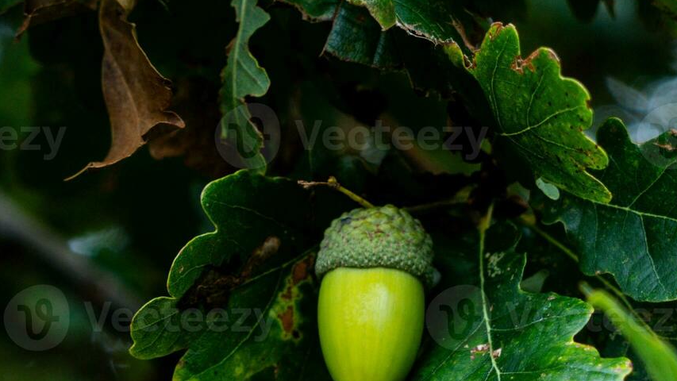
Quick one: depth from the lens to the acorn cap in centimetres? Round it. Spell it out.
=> Twenty centimetres
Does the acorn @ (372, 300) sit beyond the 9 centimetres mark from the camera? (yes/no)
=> Yes
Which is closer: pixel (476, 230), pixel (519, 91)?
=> Pixel (519, 91)
